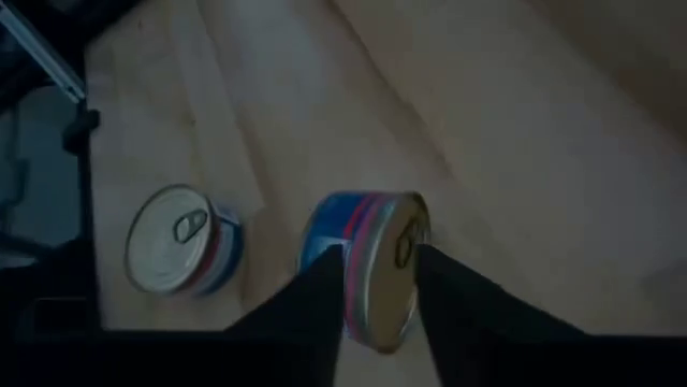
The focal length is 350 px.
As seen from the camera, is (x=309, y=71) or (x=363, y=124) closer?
(x=363, y=124)

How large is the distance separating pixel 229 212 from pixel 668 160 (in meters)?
0.287

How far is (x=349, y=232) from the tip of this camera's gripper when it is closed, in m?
0.044

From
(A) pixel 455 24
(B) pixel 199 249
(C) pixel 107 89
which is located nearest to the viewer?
(B) pixel 199 249

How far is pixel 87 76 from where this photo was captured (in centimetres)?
47.6

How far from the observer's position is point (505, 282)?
20.0 centimetres

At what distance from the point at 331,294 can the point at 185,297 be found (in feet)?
0.855

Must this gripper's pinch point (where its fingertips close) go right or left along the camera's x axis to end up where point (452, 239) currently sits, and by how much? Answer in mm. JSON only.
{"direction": "right", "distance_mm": 56}

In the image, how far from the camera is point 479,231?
8.43 inches

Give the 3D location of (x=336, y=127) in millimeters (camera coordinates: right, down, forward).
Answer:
(-8, -55, 282)

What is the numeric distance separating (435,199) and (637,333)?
4.84 inches

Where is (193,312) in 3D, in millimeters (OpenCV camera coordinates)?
(-122, 93, 279)

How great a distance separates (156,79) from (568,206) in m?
0.434

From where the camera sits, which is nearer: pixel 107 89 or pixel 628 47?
pixel 628 47

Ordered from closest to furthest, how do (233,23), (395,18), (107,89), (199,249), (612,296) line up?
(612,296) → (199,249) → (395,18) → (233,23) → (107,89)

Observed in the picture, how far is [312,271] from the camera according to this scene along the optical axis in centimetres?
8.1

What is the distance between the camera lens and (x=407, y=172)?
0.246m

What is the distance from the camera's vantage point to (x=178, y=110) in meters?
0.372

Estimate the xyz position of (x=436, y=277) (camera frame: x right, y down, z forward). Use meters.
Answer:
(0.021, 0.019, 0.081)

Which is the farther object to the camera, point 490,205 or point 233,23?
point 233,23

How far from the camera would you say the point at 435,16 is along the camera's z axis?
0.280 m

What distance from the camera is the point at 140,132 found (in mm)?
386

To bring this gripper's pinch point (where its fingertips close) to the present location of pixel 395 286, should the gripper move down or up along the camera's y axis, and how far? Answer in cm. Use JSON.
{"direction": "down", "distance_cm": 2.1}

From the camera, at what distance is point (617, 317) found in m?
0.175

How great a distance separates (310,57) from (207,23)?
0.171 m

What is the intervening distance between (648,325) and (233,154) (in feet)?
1.013

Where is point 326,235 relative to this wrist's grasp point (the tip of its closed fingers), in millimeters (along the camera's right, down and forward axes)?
(-19, 0, 49)
